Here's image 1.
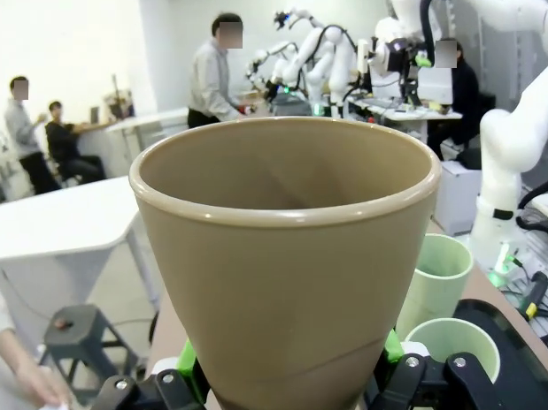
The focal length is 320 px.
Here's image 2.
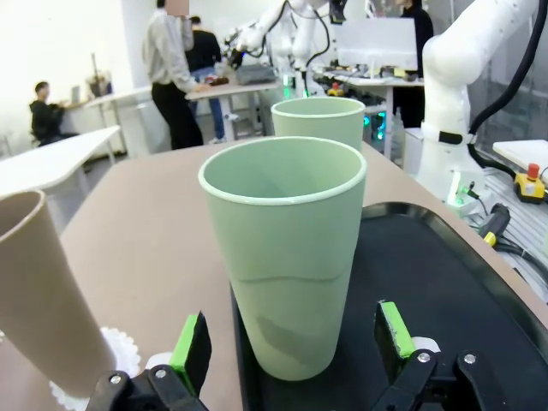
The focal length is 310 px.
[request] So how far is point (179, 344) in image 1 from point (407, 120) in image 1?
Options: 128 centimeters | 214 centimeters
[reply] 214 centimeters
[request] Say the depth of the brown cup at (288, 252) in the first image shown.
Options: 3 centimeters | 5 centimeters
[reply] 5 centimeters
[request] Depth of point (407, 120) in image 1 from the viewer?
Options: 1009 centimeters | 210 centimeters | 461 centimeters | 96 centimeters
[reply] 210 centimeters
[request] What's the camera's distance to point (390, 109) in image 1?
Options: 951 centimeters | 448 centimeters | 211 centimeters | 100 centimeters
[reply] 211 centimeters
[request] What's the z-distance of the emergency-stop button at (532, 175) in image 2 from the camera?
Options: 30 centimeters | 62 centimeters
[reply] 62 centimeters
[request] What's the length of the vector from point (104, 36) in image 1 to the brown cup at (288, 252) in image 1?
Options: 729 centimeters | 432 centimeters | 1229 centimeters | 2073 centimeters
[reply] 432 centimeters
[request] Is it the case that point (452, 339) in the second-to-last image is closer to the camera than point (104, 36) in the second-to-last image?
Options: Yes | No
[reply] Yes
